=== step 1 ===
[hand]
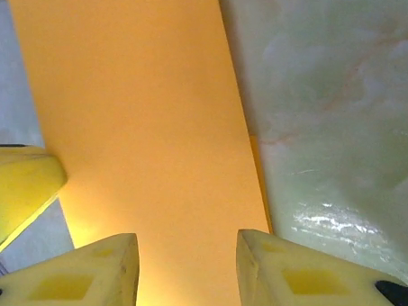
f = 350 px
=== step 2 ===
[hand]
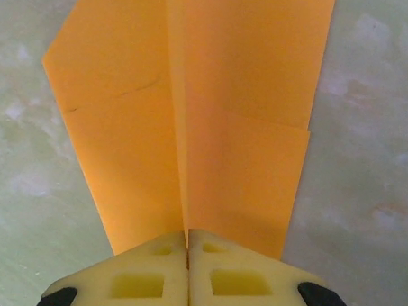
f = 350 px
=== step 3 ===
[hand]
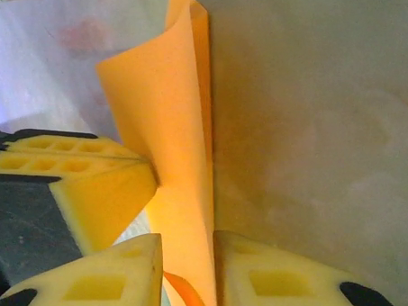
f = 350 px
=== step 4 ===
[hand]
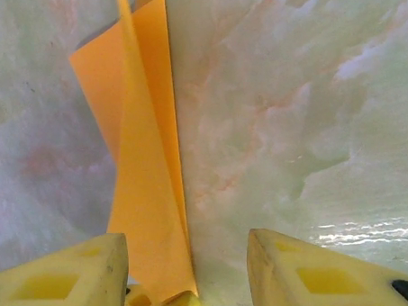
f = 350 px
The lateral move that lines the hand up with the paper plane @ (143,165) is 0.021 m left.
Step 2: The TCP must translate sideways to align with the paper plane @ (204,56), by 0.007 m right.
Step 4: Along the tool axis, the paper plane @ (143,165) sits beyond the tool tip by 0.081 m.
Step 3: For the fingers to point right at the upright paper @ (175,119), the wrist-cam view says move up.
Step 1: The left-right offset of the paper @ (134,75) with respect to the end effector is 0.020 m left.
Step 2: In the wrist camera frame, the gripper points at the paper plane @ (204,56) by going up.
